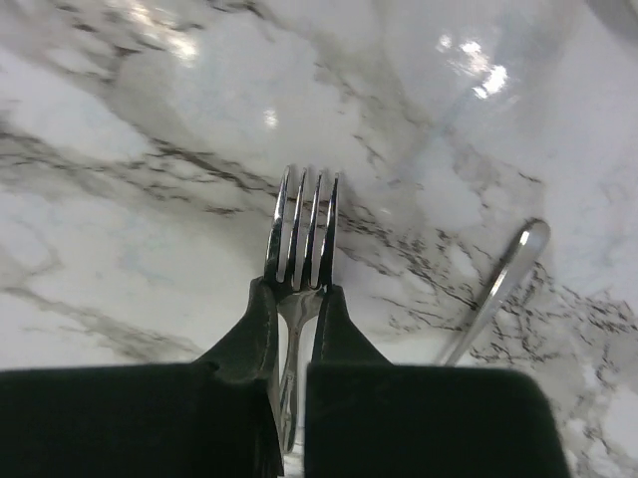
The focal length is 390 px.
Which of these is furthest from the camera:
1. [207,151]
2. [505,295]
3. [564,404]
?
[564,404]

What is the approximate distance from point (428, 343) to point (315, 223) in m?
0.078

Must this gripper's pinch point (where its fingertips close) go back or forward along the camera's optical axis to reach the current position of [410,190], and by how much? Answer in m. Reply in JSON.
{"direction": "back", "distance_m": 0.021}

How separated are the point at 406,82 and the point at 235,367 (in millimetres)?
86

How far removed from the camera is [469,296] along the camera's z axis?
153 mm

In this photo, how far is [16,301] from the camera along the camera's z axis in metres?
0.174

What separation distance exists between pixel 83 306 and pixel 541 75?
19.4 centimetres

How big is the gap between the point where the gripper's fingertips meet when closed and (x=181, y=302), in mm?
57

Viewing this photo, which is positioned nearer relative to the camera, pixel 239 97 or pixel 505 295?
pixel 239 97

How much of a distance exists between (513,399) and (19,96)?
150mm

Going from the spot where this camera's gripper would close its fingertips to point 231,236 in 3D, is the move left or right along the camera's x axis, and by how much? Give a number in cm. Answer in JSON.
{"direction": "left", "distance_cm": 2.7}

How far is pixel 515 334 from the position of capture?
6.46 inches

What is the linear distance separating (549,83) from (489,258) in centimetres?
6.1

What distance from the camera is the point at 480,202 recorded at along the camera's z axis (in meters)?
0.129

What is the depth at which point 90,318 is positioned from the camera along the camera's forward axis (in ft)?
0.582

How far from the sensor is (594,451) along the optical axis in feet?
0.705

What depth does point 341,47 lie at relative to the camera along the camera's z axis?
0.104 m

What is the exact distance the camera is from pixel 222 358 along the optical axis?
0.261 feet

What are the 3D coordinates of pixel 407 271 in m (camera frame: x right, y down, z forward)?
(0.032, 0.011, 0.148)

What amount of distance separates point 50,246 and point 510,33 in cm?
17.4

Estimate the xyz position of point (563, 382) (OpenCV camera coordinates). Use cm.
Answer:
(11.3, 6.7, 18.1)

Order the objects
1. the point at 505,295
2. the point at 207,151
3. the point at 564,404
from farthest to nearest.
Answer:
the point at 564,404, the point at 505,295, the point at 207,151

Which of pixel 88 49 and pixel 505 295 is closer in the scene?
pixel 88 49

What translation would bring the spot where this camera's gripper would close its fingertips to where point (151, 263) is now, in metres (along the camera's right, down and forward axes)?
(-0.062, -0.011, 0.006)

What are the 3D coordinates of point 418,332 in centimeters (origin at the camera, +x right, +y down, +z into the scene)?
(4.1, 3.9, 16.7)

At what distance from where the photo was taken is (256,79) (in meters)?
0.110
